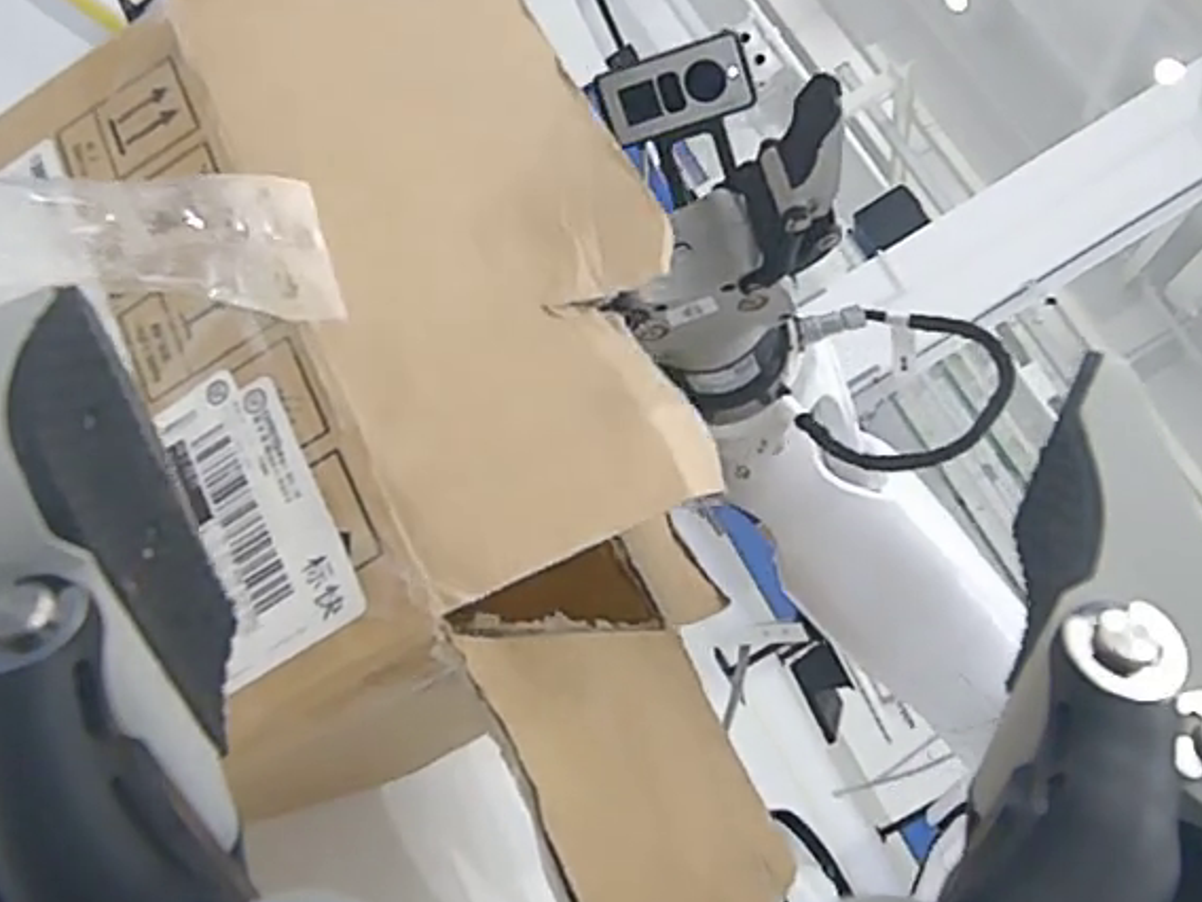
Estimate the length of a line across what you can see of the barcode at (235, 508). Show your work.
Real size ≈ 5.5 cm
Edges: (207, 430), (273, 611)
Size in the image = √((273 - 207)² + (611 - 430)²) = 193 px
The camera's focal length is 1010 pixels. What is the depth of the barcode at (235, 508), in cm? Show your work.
Depth = focal length × real size / size in the image = 1010 × 5.5 / 193 = 28.8 cm
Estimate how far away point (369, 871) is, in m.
0.461
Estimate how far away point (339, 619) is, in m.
0.265
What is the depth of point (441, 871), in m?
0.517
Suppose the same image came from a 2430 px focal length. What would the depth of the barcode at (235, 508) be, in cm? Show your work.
Depth = focal length × real size / size in the image = 2430 × 5.5 / 193 = 69.2 cm
